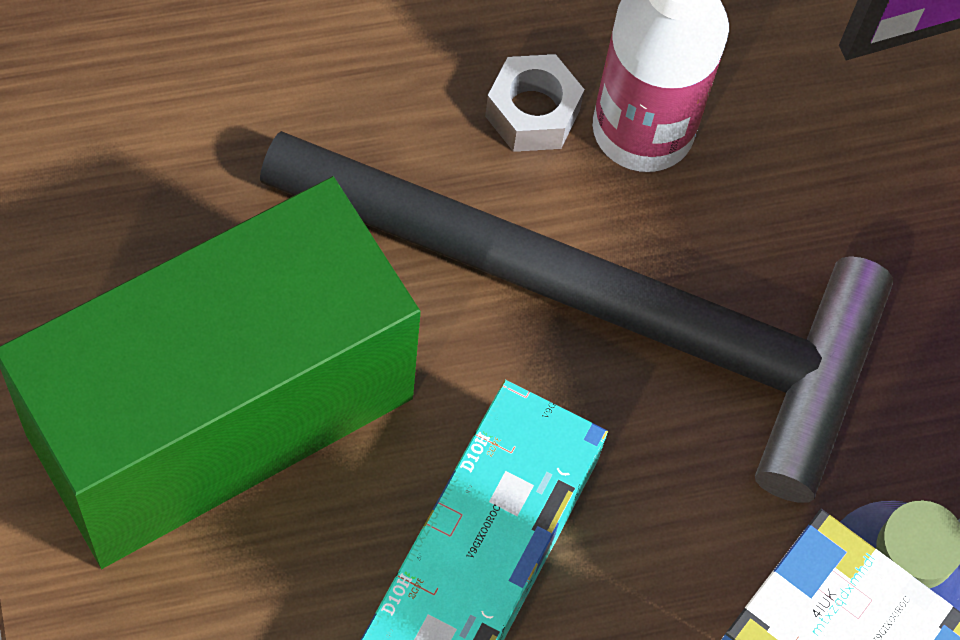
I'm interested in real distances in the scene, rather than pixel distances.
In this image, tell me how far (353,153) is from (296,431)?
0.513 ft

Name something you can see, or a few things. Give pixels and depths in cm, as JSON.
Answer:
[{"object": "hammer", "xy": [636, 302], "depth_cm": 94.0}]

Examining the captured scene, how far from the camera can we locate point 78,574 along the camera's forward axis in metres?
0.903

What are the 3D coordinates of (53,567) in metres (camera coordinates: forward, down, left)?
(0.903, 0.104, 0.179)

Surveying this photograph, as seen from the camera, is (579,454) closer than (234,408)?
No

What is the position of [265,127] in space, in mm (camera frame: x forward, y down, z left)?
(990, -88, 98)

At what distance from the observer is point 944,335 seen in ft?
3.182

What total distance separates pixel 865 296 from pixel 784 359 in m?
0.048

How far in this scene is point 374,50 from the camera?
1.010 metres

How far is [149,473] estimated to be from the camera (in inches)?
32.98

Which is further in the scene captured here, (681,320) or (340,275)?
(681,320)

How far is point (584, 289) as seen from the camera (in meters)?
0.943

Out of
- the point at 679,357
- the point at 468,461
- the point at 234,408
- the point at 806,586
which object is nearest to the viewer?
the point at 806,586

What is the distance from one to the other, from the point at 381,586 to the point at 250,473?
73 millimetres

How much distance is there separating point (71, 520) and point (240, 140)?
0.194 metres

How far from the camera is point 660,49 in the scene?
902 mm

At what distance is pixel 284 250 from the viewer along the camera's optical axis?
85.8 centimetres

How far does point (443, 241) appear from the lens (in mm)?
951
